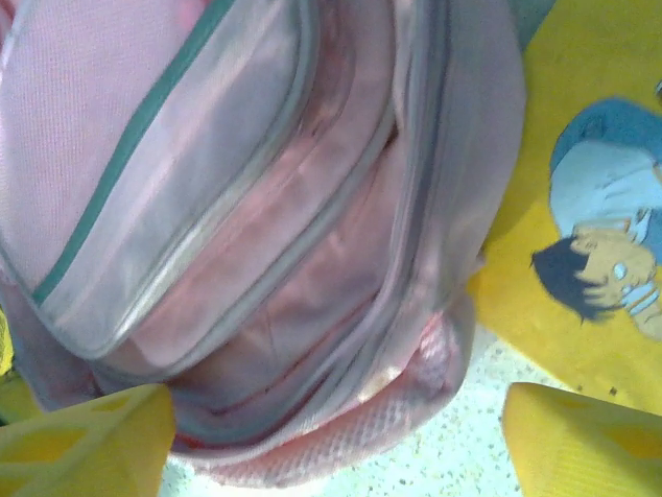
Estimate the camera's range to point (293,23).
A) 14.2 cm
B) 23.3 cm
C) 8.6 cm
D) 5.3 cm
A)

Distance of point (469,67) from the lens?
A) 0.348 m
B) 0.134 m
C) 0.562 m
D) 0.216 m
B)

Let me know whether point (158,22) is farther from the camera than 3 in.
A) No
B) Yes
B)

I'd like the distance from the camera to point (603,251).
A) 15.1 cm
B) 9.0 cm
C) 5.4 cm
A)

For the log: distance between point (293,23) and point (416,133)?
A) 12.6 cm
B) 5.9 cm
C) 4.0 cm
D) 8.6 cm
B)

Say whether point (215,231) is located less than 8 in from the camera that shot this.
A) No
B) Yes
B)

